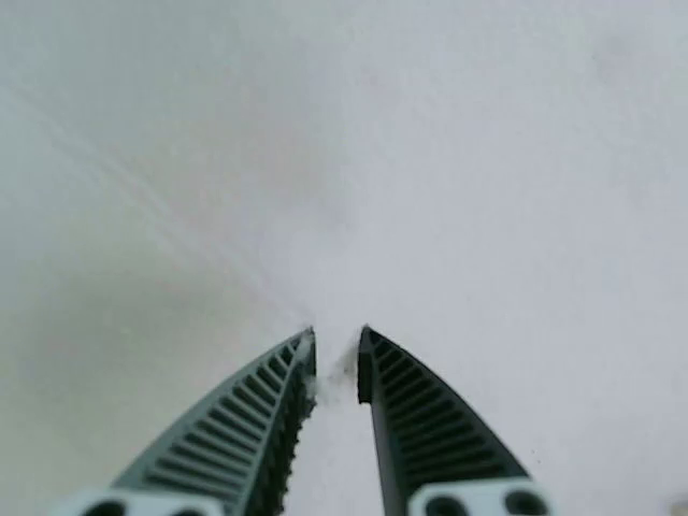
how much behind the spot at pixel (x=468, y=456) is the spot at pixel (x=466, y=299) 9.0 cm
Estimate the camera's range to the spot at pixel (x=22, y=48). 16.3 cm
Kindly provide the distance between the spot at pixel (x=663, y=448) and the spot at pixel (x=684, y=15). 15.6 cm
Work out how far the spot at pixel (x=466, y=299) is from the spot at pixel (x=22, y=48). 17.5 cm
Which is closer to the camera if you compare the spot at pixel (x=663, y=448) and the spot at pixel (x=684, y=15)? the spot at pixel (x=684, y=15)
